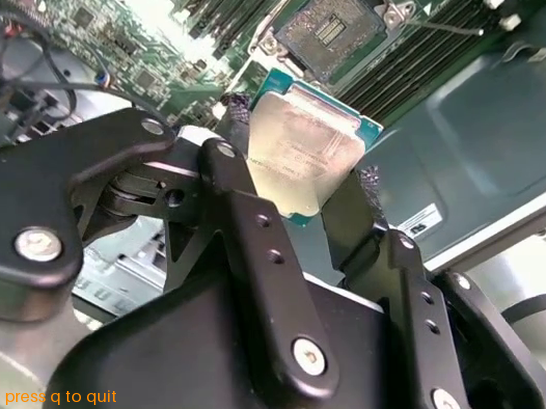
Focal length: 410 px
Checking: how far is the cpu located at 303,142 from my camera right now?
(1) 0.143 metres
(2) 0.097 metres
(1) 0.143 metres
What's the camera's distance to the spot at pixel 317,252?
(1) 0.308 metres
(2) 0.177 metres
(1) 0.308 metres
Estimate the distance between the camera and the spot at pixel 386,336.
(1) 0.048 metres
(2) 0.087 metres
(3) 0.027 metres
(2) 0.087 metres
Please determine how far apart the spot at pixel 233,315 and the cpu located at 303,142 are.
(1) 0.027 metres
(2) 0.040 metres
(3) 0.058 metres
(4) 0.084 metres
(4) 0.084 metres
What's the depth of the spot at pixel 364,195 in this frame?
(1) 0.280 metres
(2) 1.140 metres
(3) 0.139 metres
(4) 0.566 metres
(3) 0.139 metres
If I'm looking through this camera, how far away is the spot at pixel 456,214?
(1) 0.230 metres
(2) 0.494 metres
(1) 0.230 metres
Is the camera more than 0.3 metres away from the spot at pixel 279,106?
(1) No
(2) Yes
(1) No
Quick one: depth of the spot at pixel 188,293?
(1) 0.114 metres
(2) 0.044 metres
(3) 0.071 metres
(3) 0.071 metres
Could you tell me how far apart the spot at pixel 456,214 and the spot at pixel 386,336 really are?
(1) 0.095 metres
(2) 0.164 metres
(2) 0.164 metres
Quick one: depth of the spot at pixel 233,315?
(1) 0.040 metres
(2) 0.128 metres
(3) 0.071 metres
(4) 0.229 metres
(3) 0.071 metres
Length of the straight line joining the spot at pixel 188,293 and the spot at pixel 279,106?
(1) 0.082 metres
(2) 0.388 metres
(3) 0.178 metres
(1) 0.082 metres
